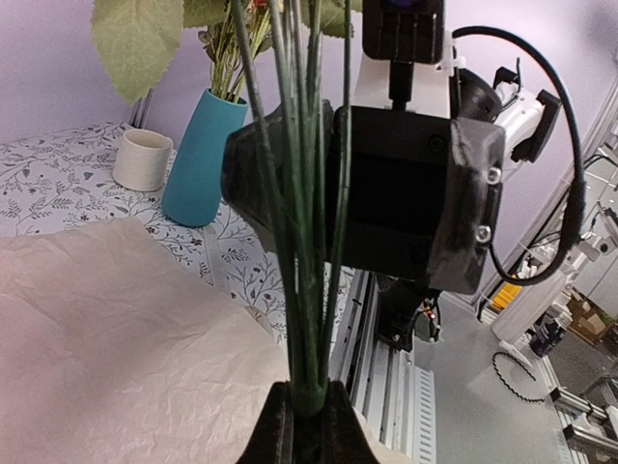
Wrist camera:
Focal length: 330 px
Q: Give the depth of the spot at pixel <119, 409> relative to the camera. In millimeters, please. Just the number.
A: 228
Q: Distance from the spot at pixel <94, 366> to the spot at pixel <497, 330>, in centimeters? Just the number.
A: 77.6
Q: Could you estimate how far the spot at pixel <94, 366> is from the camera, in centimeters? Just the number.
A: 24.6
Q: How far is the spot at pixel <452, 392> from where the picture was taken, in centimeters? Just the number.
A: 44.0
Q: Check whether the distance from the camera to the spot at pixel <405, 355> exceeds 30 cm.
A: yes
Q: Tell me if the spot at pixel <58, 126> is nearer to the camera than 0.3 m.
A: no
